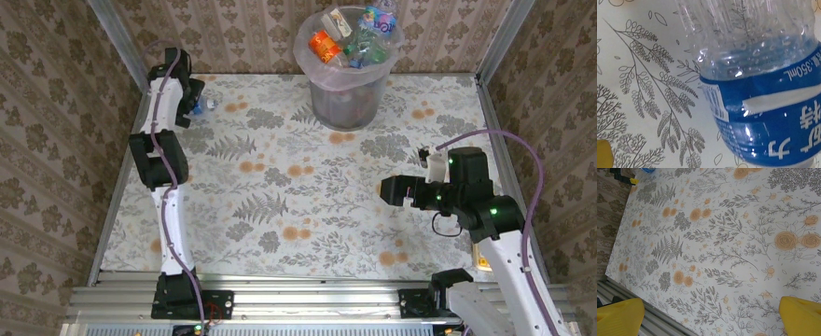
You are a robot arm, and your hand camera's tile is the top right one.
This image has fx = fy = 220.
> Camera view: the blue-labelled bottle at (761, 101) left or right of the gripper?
Looks like right.
